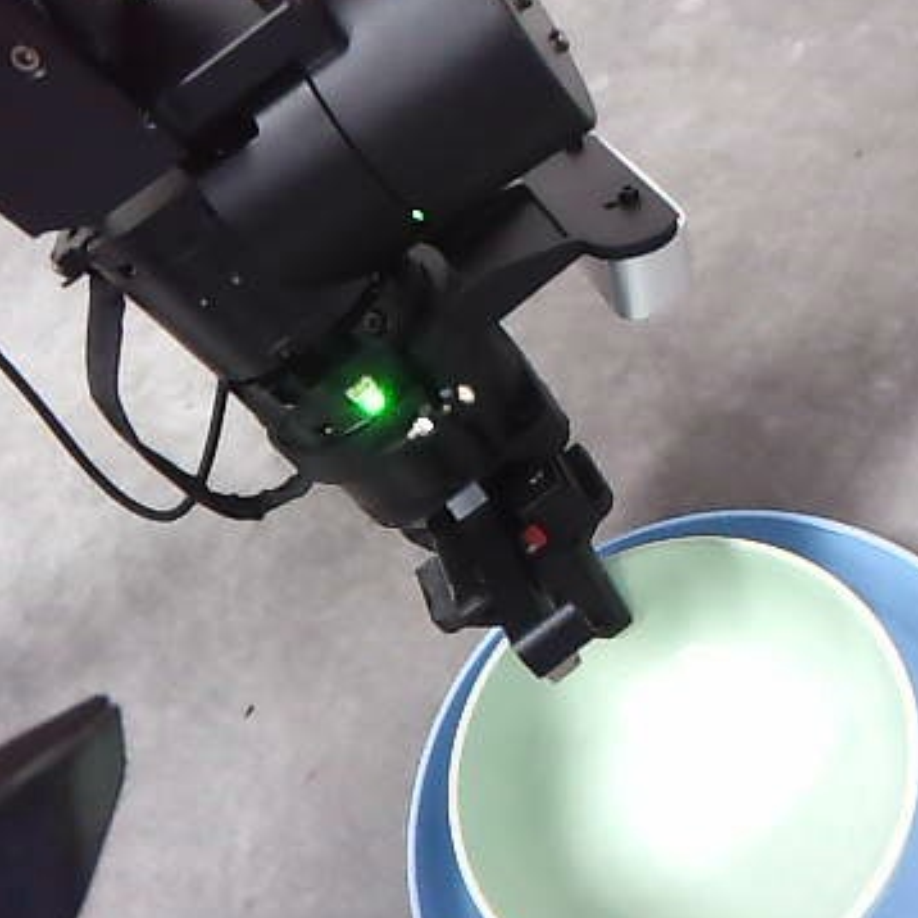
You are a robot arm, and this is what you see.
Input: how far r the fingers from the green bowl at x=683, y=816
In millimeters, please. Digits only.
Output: 258
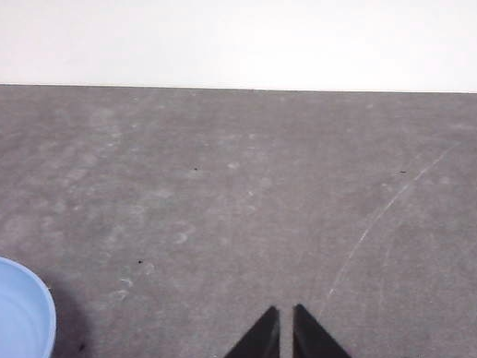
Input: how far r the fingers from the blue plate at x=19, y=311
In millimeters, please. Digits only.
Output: 223
